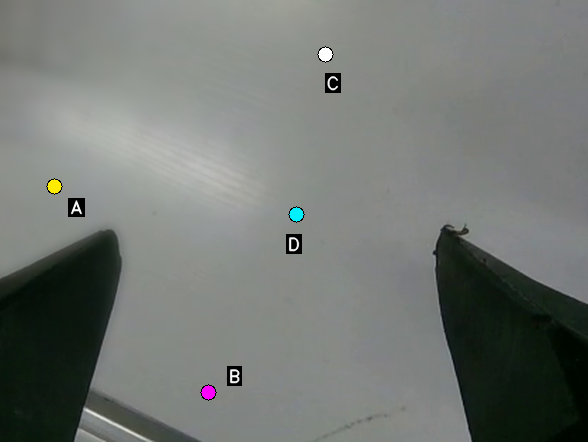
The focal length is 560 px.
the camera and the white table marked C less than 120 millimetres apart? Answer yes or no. No.
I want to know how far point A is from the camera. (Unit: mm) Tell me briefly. The camera is 360 millimetres from point A.
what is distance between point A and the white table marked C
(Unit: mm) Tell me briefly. Roughly 198 millimetres.
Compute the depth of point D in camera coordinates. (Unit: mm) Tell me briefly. Its depth is about 324 millimetres.
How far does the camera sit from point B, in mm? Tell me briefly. Around 366 millimetres.
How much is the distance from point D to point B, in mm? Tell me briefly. I get 134 millimetres.
